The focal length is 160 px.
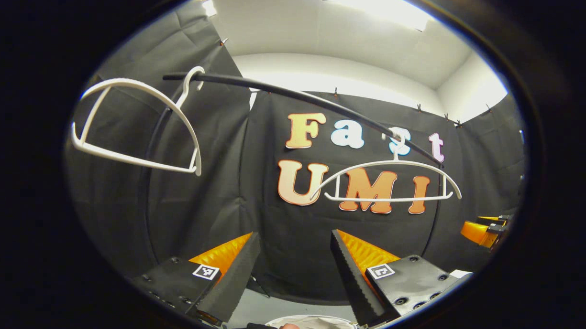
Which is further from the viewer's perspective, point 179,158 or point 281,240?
point 281,240

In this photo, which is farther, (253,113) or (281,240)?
(253,113)

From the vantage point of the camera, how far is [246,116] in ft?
3.749

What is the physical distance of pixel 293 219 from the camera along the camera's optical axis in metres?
0.899

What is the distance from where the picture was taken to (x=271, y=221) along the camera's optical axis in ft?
3.058

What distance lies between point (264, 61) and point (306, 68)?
0.668 m

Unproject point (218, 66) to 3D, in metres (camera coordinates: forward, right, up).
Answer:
(0.633, -0.436, 0.650)

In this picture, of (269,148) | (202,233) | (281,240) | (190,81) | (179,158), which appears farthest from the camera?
(269,148)

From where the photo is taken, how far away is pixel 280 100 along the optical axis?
1184 millimetres

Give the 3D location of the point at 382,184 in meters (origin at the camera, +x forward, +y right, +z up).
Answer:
(0.800, 0.536, -0.133)

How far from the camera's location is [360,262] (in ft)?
0.272

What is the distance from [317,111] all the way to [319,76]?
99.6 centimetres

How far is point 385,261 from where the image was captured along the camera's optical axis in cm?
7.6

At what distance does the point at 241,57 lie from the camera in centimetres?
182.8

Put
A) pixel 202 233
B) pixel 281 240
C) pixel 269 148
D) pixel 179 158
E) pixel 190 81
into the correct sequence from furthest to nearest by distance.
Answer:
pixel 269 148, pixel 281 240, pixel 202 233, pixel 179 158, pixel 190 81

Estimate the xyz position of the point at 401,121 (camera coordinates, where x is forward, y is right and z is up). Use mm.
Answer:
(898, 811, 369)

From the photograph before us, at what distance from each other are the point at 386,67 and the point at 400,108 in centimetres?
161.8

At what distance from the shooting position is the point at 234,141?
101.1cm

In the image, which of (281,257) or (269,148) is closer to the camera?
(281,257)

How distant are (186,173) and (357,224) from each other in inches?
38.70

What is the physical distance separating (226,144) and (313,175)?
60.4cm

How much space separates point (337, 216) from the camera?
2.746ft

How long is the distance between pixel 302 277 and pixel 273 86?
1112 millimetres
